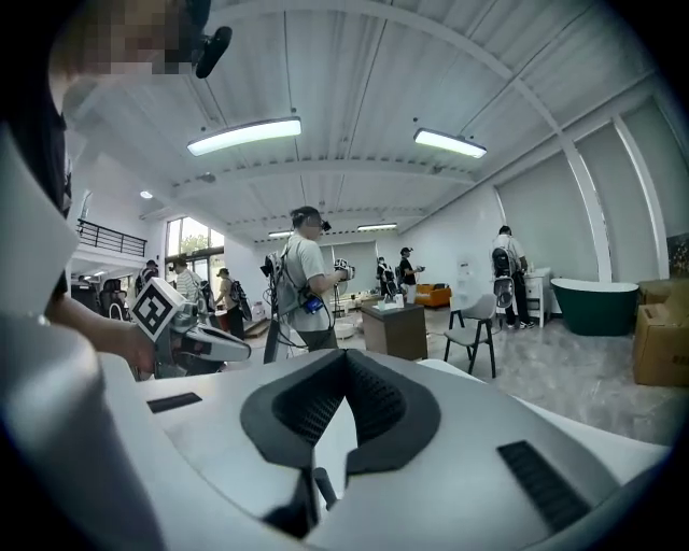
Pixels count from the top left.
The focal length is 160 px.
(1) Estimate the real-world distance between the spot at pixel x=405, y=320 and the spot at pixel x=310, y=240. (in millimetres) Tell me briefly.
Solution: The distance from the spot at pixel x=405, y=320 to the spot at pixel x=310, y=240 is 1167 mm.
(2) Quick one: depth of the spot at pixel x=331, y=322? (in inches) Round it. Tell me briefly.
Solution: The depth of the spot at pixel x=331, y=322 is 40 in.
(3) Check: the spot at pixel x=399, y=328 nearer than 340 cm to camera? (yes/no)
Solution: Yes.
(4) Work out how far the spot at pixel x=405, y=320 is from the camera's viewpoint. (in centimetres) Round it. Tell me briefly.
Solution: The camera is separated from the spot at pixel x=405, y=320 by 151 cm.
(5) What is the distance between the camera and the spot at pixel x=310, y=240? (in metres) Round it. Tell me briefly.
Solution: In this image, the depth of the spot at pixel x=310, y=240 is roughly 1.04 m.
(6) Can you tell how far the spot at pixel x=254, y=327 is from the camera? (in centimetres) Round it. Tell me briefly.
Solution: In camera coordinates, the spot at pixel x=254, y=327 has a depth of 410 cm.
